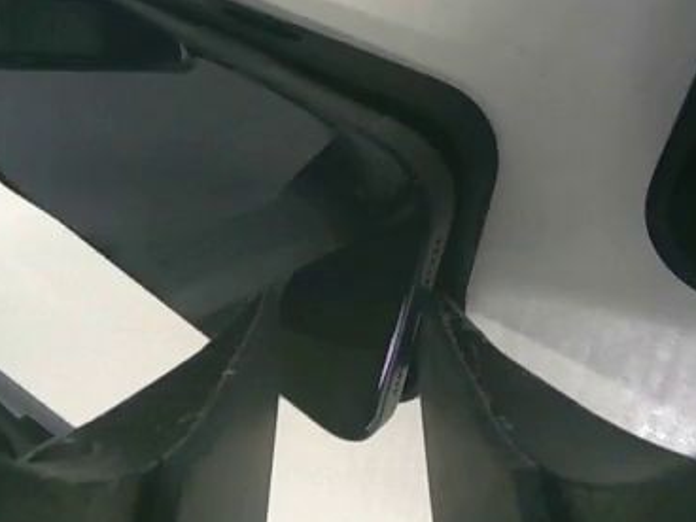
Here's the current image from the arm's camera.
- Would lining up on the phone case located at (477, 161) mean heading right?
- yep
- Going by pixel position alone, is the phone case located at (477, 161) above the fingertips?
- yep
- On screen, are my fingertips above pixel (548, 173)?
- nope
